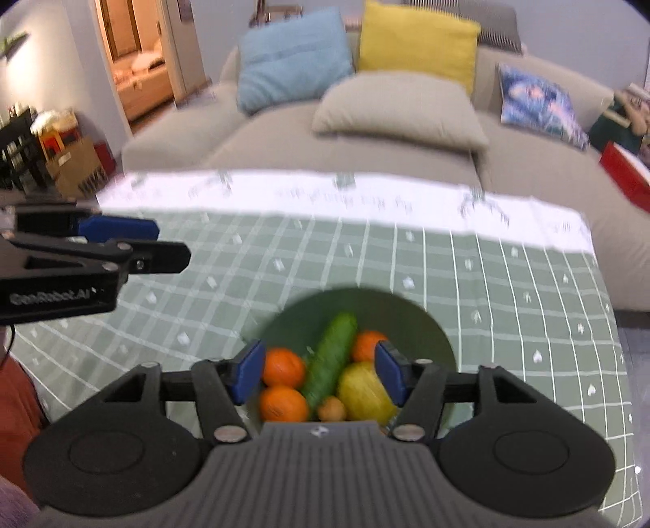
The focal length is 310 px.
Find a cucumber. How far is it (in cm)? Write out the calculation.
Location: (330, 358)
Edges: (314, 354), (344, 369)
Apparent size = sqrt((344 - 314)**2 + (369 - 354)**2) = 34 px
True size ~ 3.4 cm
Distance from the camera = focal length * true size / apparent size = 310 * 3.4 / 34 = 31.0 cm
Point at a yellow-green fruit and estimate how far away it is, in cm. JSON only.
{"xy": [362, 393], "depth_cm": 26.3}
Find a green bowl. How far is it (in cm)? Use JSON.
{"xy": [299, 327], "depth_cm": 32.6}
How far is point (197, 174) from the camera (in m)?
0.692
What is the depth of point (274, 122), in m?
0.854
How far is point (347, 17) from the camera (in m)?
0.949
